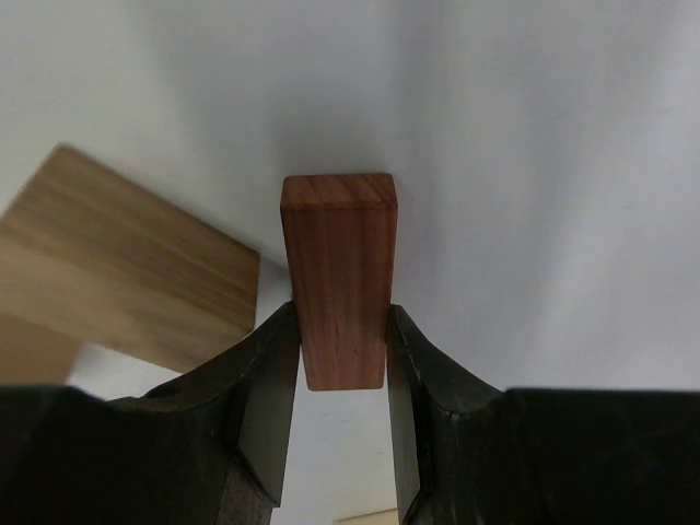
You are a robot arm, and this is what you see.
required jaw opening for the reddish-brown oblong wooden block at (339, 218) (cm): 2.7
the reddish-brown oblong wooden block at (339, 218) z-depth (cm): 10.4
